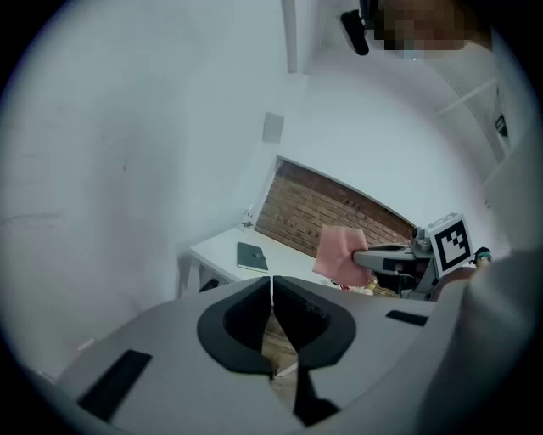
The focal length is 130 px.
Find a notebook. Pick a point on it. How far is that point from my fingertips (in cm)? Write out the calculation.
Where the fingertips would meet: at (281, 273), depth ≈ 11.0 cm
Notebook: at (252, 257), depth ≈ 59.1 cm
Ahead = object depth - fingertip depth = 59.1 - 11.0 = 48.1 cm
Right of the fingertips ≈ -10.4 cm
Down from the fingertips ≈ 15.3 cm
Total distance = √(ahead² + right² + down²) = √(48.1² + (-10.4)² + 15.3²) = 51.5 cm
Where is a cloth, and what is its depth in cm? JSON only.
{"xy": [339, 254], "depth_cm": 21.1}
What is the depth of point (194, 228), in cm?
60.7
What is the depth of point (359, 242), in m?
0.20
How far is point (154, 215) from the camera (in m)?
0.35
